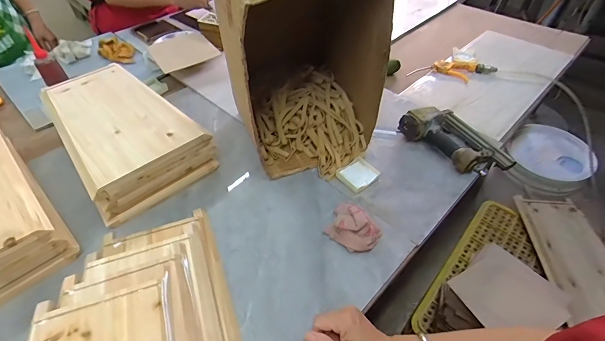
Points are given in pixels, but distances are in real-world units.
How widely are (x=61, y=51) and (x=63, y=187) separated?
1.981 ft

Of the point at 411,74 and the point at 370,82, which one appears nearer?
the point at 370,82

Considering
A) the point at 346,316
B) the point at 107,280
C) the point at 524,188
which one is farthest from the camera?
the point at 524,188

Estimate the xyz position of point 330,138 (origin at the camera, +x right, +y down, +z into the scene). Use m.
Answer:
(0.065, -0.074, 0.764)

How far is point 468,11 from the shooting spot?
137.0 cm

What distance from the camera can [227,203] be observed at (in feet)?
2.31

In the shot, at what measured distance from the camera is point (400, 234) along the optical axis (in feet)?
2.11

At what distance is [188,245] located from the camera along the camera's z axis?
0.58m

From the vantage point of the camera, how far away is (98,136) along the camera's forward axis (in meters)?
0.69

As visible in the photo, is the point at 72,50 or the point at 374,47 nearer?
the point at 374,47

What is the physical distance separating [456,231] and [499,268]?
1.999 ft

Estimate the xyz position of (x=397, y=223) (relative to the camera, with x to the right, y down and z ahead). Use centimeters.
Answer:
(18.9, 10.6, 65.5)

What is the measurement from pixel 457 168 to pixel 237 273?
1.704 feet

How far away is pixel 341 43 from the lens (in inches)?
29.85

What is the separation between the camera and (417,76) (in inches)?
40.81

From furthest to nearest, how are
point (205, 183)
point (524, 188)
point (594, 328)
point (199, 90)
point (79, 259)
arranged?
1. point (524, 188)
2. point (199, 90)
3. point (205, 183)
4. point (79, 259)
5. point (594, 328)

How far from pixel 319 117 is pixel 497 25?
0.98 m

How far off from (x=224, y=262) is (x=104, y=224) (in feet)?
0.86

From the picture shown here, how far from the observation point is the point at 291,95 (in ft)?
2.64

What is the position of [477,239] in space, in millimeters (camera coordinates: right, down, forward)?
(564, 222, 1058)

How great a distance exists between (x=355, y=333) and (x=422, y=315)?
540 millimetres

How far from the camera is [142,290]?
1.628ft
